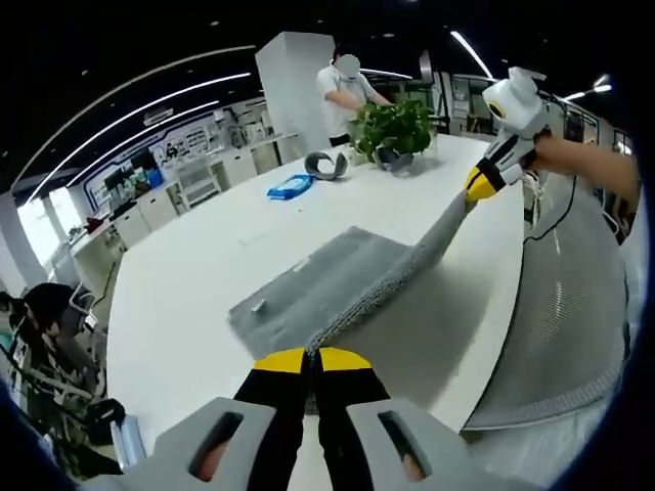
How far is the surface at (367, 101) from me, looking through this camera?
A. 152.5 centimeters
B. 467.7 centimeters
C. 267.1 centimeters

A

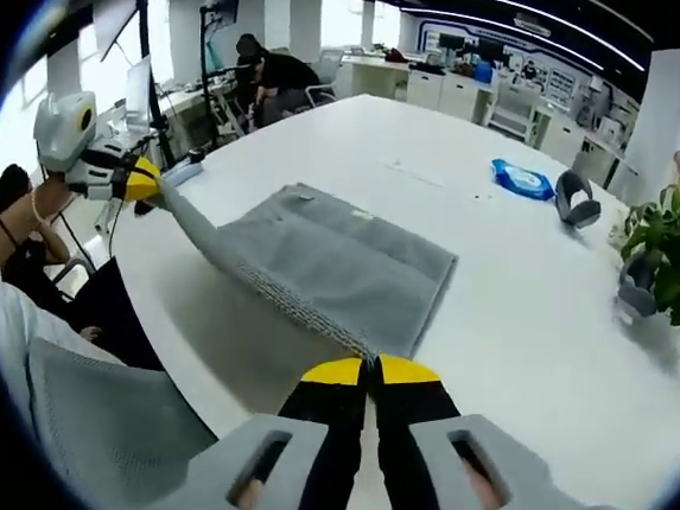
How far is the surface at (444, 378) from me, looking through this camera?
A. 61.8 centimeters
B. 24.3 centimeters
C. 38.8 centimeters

B

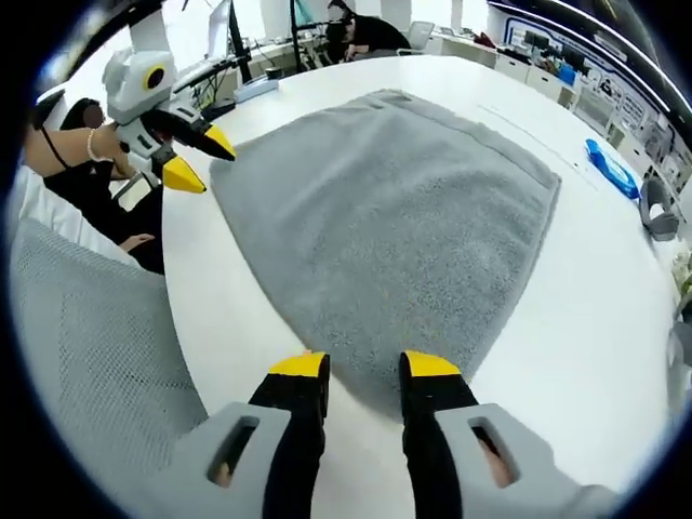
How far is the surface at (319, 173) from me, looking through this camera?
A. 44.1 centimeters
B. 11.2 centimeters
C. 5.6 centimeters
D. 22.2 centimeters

D

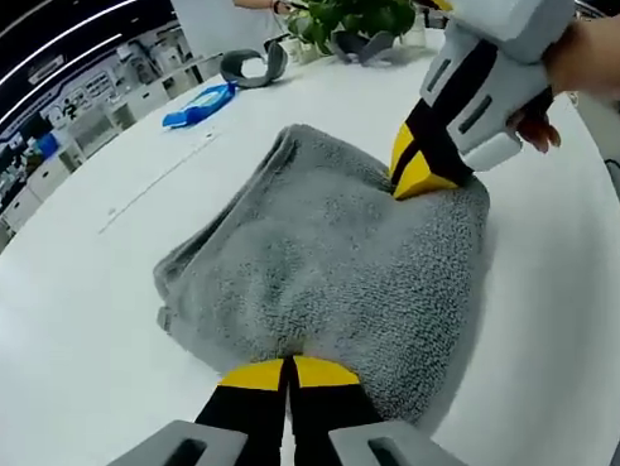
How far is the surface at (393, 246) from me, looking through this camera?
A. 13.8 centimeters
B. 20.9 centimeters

A

